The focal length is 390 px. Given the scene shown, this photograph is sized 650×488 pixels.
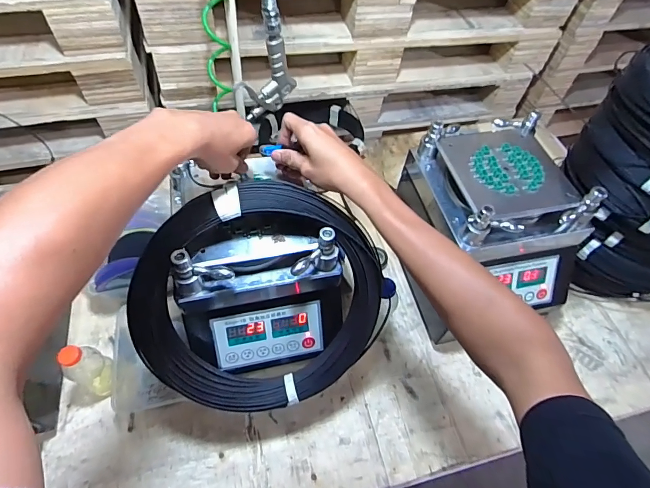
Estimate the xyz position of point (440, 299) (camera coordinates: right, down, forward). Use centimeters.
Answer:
(11.7, 5.6, 39.7)

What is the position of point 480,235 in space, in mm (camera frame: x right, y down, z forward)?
(216, -12, 545)

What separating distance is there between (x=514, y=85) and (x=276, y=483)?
116.0 centimetres

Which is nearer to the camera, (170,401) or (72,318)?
(170,401)

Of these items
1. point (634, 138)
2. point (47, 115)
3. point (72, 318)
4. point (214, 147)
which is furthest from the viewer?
point (47, 115)

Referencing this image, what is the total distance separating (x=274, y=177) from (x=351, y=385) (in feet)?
1.239

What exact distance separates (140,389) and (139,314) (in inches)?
9.12

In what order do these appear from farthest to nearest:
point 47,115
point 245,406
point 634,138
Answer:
point 47,115 → point 634,138 → point 245,406

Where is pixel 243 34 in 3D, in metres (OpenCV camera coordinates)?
(-0.176, -0.453, 0.846)

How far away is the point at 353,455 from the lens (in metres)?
0.615

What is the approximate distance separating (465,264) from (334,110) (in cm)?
79.3

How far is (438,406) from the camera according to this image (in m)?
0.664

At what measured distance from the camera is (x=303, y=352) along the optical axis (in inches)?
22.99

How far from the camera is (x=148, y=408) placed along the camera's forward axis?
629mm

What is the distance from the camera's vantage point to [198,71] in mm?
866

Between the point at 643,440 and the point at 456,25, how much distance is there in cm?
159.4

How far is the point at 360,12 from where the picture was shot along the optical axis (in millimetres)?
860

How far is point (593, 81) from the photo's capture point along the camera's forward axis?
1.308 meters

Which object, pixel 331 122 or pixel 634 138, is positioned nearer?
pixel 634 138

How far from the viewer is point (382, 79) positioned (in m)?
1.014

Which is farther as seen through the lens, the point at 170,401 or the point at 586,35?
the point at 586,35

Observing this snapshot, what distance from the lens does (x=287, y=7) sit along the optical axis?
0.972 m

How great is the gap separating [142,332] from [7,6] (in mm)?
673
